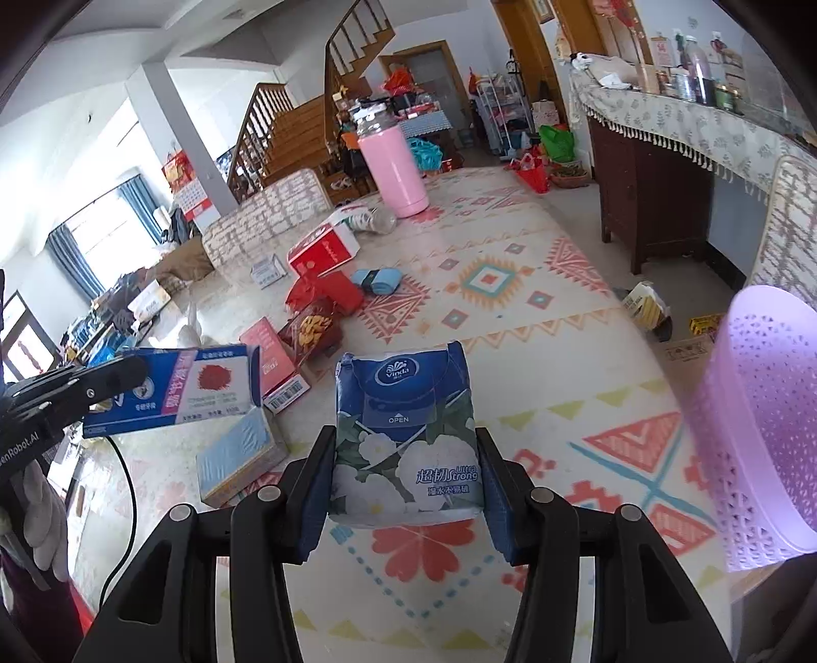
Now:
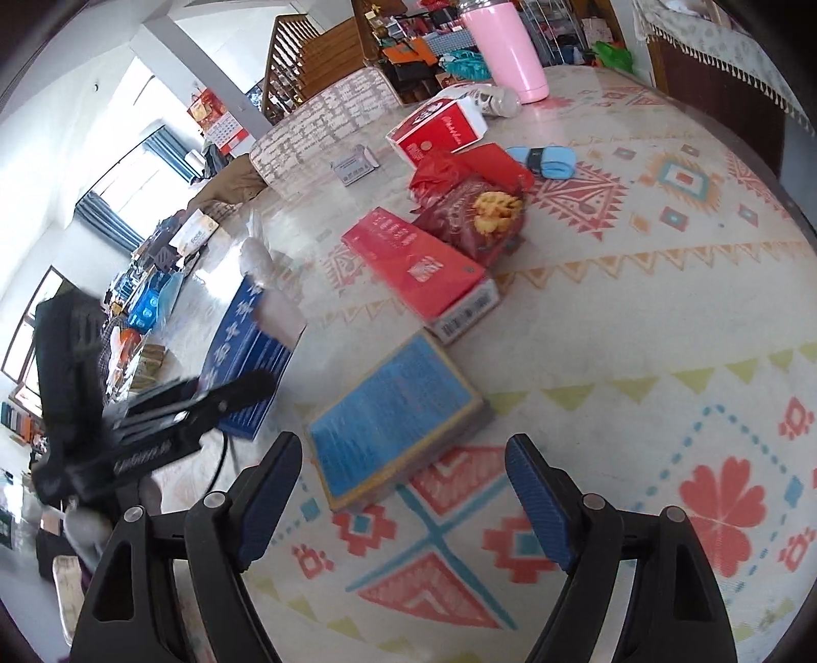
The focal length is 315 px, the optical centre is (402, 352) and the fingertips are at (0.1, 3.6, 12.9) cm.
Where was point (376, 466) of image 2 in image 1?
[222, 478]
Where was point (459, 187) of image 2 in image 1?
[306, 307]
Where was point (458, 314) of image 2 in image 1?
[280, 395]
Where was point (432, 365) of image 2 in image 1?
[258, 425]
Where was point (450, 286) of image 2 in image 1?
[275, 378]
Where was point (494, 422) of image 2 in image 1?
[288, 458]
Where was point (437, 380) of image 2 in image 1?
[257, 433]
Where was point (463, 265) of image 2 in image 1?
[287, 365]
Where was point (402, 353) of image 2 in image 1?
[247, 416]
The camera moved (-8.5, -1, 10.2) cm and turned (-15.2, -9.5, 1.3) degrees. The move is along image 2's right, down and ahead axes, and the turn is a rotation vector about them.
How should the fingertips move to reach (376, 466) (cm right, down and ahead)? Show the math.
In image 1: (222, 478)
Lens distortion: too large to triangulate
Depth ~ 13.0 cm
Right of the camera ~ -1.2 cm
Down from the camera ~ 5.0 cm
From the fingertips = (right, down, depth) - fingertips = (-1.2, 5.0, 13.0) - (0.1, 3.6, 12.9) = (-1.3, 1.4, 0.1) cm
Between the fingers? maybe
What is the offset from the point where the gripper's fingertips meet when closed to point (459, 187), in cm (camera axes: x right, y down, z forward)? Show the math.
In image 1: (306, 307)
Lens distortion: too large to triangulate
Depth ~ 18.2 cm
Right of the camera ~ 3.7 cm
Down from the camera ~ -10.7 cm
From the fingertips = (right, down, depth) - fingertips = (3.7, -10.7, 18.2) - (0.1, 3.6, 12.9) = (3.6, -14.3, 5.3) cm
Between the fingers? no
